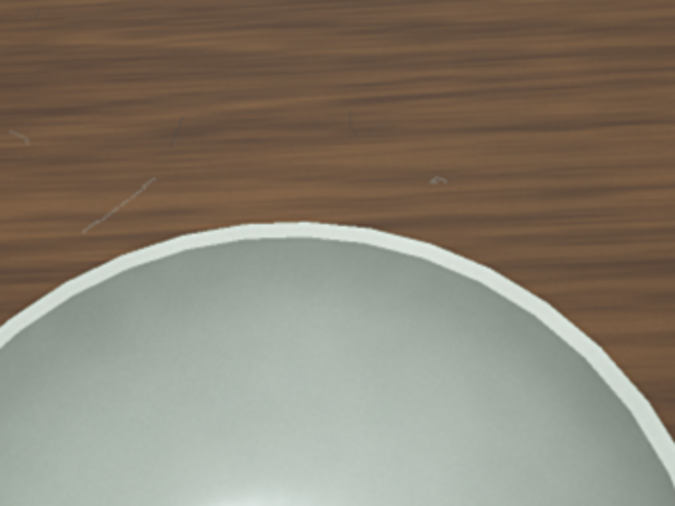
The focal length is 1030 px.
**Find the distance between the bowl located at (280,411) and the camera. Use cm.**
19.4 cm

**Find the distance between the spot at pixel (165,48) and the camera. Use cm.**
27.1 cm

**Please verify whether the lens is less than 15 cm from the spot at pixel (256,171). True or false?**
false

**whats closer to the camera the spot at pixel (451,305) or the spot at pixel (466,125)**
the spot at pixel (451,305)

